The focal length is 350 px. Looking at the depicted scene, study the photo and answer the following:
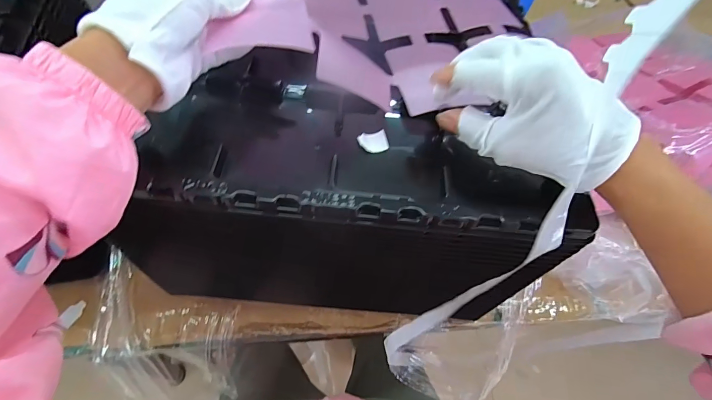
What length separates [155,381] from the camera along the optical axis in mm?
392

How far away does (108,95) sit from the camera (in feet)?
0.62

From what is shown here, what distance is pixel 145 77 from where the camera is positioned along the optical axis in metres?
0.21

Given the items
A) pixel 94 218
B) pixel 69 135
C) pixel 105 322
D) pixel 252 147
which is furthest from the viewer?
pixel 105 322

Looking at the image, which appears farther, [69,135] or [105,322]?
[105,322]

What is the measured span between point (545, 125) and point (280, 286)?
327 millimetres

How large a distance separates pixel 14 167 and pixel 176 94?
0.291 ft

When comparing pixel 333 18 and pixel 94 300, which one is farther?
pixel 94 300

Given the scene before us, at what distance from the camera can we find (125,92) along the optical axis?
203mm

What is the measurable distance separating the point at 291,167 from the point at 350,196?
136 millimetres

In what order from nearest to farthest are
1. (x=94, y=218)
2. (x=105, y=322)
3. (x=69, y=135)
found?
(x=69, y=135), (x=94, y=218), (x=105, y=322)

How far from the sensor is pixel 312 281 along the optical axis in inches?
16.47

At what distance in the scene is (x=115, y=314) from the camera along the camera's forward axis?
15.18 inches

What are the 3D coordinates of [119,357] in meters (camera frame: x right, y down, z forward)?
(-0.252, 0.169, 0.374)

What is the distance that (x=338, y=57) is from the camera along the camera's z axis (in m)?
0.31

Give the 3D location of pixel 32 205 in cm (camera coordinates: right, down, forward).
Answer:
(-16.4, 0.3, 17.7)

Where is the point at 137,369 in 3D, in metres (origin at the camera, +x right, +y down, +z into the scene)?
(-0.237, 0.184, 0.380)

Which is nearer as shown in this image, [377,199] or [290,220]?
[377,199]

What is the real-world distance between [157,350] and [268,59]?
1.076 ft

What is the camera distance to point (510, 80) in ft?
0.67

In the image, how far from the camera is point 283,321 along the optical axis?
40.0 cm

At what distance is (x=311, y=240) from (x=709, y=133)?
464 millimetres

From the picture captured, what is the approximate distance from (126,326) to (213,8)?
1.126ft
